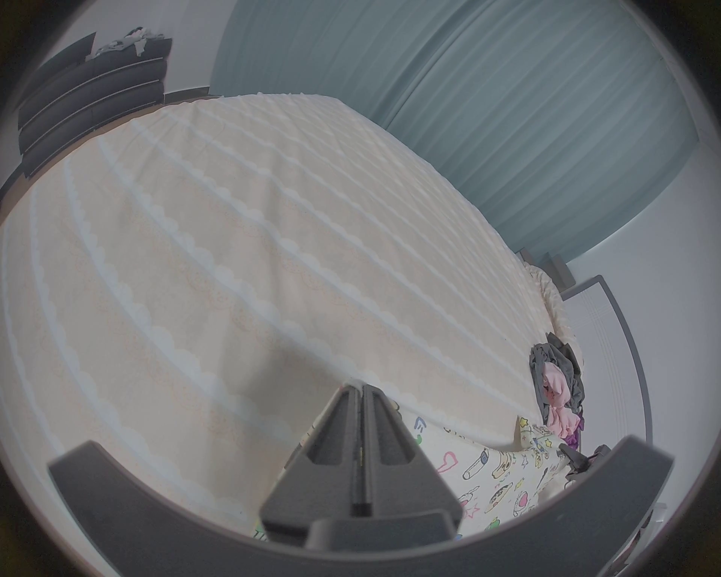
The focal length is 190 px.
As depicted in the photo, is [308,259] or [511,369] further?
[511,369]

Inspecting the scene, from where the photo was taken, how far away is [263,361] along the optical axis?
5.65 inches

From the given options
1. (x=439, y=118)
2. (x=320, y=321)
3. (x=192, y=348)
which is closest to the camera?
(x=192, y=348)

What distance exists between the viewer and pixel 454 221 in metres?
0.560

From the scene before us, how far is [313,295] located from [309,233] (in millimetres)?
85

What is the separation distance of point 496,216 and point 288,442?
5.137 feet

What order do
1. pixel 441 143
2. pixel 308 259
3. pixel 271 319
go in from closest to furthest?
pixel 271 319
pixel 308 259
pixel 441 143

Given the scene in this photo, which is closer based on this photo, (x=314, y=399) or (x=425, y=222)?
(x=314, y=399)

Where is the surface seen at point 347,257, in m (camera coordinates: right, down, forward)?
(-0.016, -0.040, 0.247)

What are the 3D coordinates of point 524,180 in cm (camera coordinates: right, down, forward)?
(104.9, -68.5, 90.0)

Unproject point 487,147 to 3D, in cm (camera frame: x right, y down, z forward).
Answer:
(76.4, -83.9, 86.7)

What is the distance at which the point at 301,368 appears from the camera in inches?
6.18

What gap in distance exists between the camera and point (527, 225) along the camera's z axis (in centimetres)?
109.2

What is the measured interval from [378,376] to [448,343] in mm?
140

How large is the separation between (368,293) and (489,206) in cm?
135.7

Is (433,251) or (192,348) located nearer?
(192,348)

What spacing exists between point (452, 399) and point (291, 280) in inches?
9.88

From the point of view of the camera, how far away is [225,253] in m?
0.166

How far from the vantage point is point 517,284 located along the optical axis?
0.656m

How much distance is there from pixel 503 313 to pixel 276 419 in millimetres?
542

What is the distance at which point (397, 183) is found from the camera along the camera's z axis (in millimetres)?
463

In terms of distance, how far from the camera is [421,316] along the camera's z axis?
0.873 feet

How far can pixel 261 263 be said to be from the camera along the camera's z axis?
18.2cm
